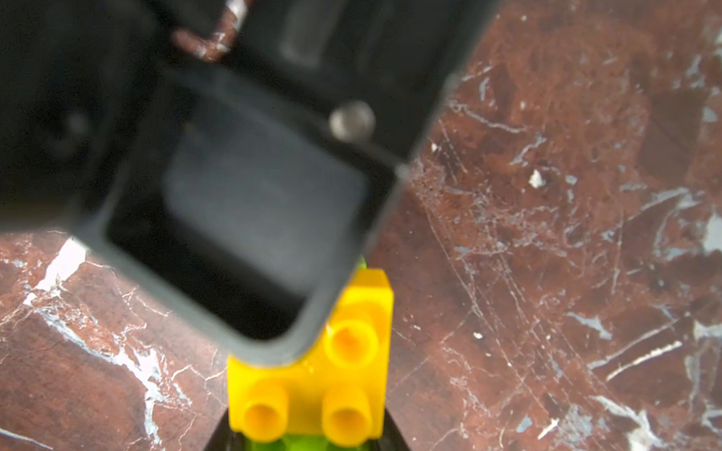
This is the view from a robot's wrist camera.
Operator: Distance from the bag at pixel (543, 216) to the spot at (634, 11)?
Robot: Not in frame.
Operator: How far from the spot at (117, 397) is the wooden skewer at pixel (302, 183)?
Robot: Not visible.
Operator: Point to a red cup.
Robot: Not in the image.
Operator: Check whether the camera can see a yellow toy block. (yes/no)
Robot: Yes.
